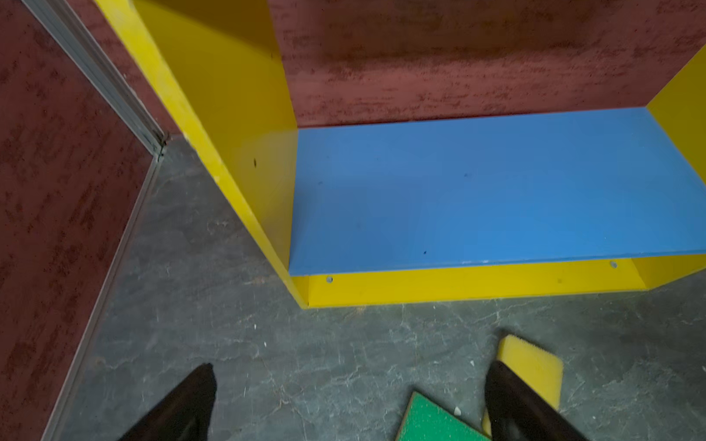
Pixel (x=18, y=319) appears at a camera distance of 387mm.
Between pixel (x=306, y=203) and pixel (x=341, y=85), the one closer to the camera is pixel (x=306, y=203).
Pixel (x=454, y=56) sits 510mm from the camera.
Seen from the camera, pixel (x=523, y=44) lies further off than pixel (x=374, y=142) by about 96mm.
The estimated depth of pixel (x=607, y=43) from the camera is 499mm.
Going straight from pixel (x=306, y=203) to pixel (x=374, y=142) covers 125mm.
